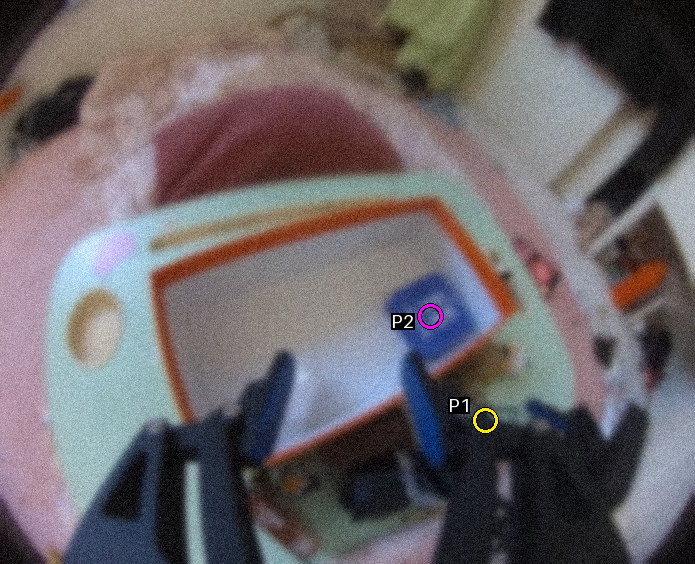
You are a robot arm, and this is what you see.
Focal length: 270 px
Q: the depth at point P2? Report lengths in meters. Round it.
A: 0.22 m
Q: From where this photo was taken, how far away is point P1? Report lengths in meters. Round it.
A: 0.06 m
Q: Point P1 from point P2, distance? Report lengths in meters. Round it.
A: 0.16 m
